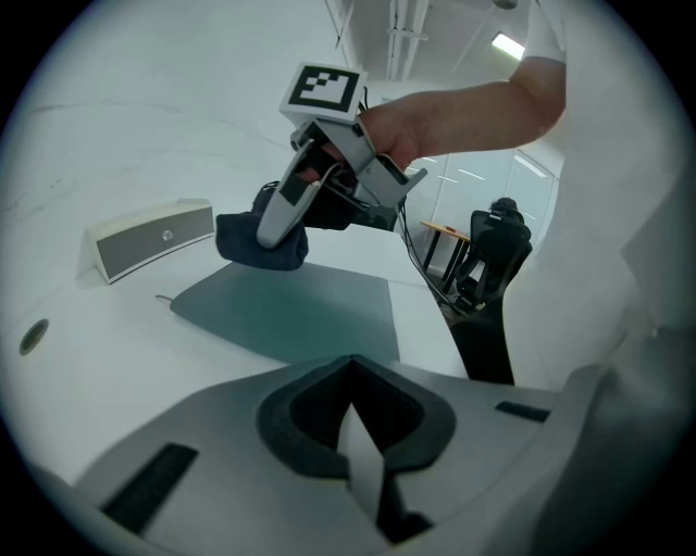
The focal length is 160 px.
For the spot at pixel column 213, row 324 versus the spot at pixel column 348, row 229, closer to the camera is the spot at pixel column 213, row 324.
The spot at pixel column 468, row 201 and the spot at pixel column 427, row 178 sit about 69 centimetres from each other.
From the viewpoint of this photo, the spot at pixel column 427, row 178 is 185 centimetres away.
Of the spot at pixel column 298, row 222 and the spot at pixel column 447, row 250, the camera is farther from the spot at pixel column 447, row 250.
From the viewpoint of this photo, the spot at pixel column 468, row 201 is 190 centimetres away.
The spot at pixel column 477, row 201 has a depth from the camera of 187 centimetres.
